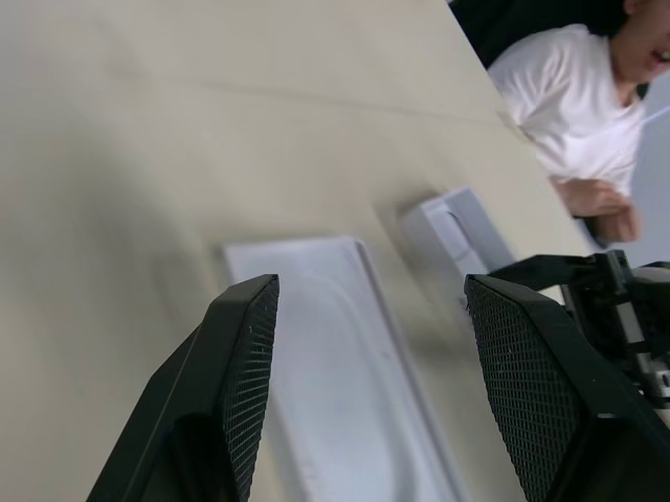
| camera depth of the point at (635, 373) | 7.5 inches |
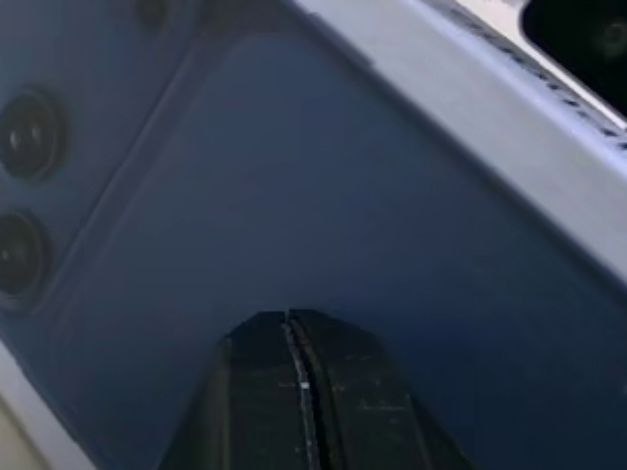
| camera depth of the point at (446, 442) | 3.0 inches |
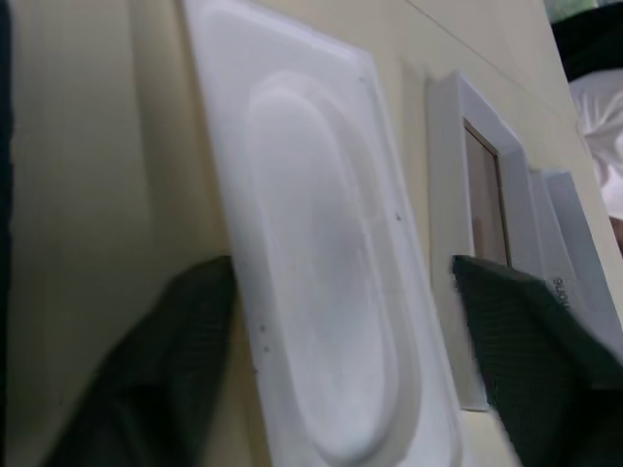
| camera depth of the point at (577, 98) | 30.9 inches |
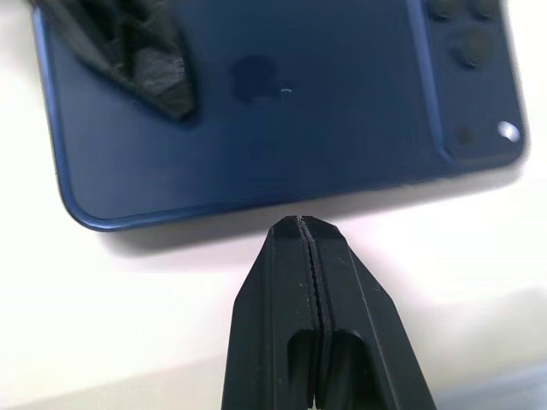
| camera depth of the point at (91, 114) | 3.6 inches |
